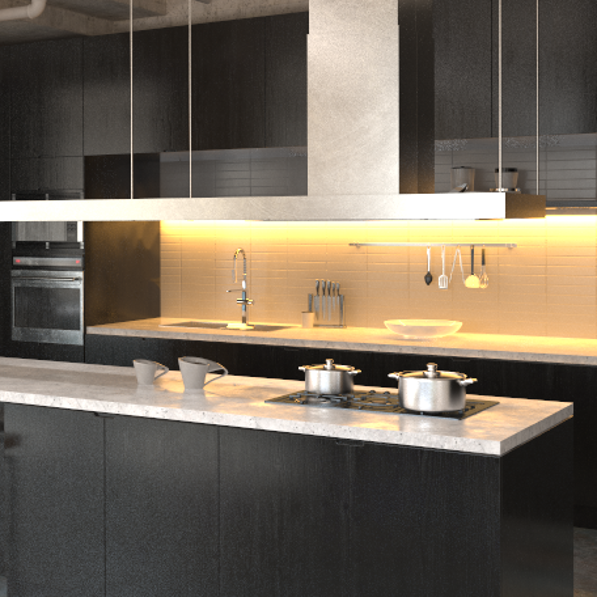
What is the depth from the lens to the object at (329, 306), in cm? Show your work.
Edge pixels: (326, 280), (326, 327)
True span across the line of sight: about 32.7 cm
Span in the image = 327 - 280 = 47 px
Focal length: about 1160 px
Depth = focal length * true span / span in the image = 1160 * 32.7 / 47 = 807.1 cm
